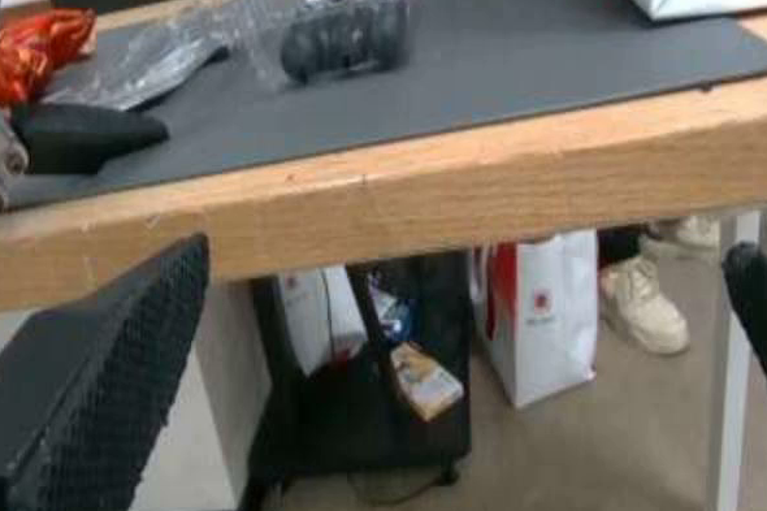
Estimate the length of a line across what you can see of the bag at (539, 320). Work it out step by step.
Physical size ≈ 28.4 cm
Edges: (477, 330), (597, 312)
Apparent size = √((597 - 477)² + (330 - 312)²) = 121 px
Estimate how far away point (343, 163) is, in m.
0.21
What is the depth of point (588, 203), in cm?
19.6
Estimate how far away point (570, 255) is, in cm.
127.7
